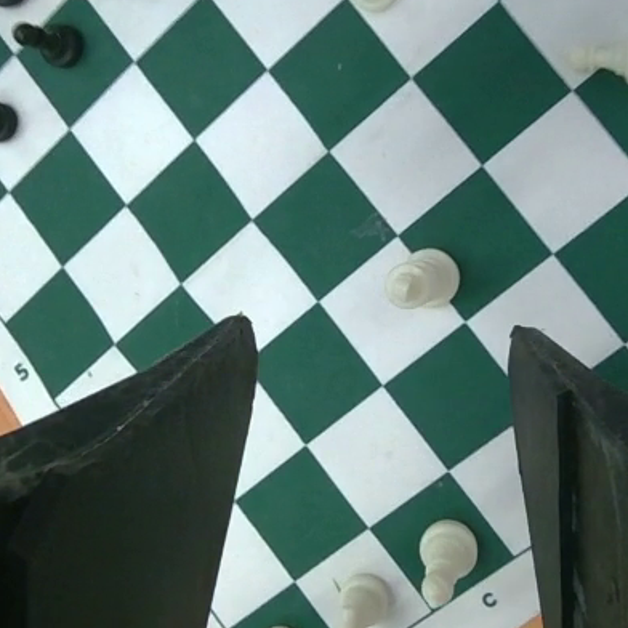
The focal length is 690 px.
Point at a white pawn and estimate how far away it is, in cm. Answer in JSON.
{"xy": [449, 547], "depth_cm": 23.2}
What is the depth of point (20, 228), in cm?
26.7
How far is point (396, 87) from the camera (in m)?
0.230
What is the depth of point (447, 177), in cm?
22.9
